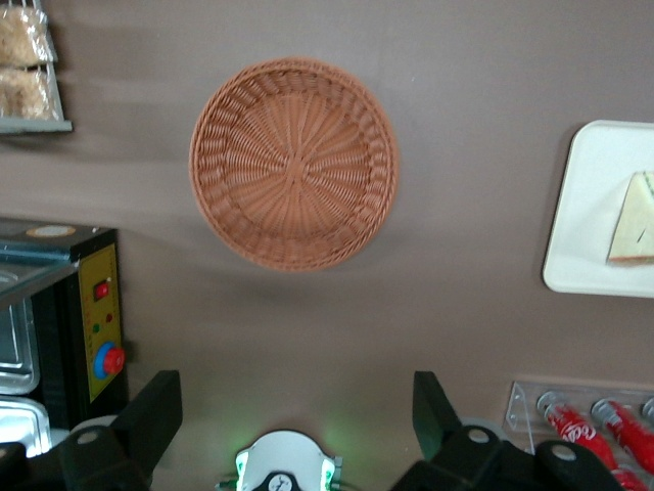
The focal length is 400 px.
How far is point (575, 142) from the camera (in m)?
0.58
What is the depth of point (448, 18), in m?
0.54
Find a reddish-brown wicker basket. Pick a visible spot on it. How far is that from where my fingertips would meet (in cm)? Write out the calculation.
Where the fingertips would meet: pixel (300, 377), depth: about 16.3 cm
Reddish-brown wicker basket: pixel (293, 163), depth: about 59.0 cm
Ahead = object depth - fingertip depth = 59.0 - 16.3 = 42.7 cm
Right of the fingertips: about -4.1 cm
Down from the fingertips: about -18.3 cm
Straight-line distance = sqrt(ahead^2 + right^2 + down^2) = sqrt(42.7^2 + (-4.1)^2 + (-18.3)^2) = 46.6 cm
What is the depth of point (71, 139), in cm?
60.1
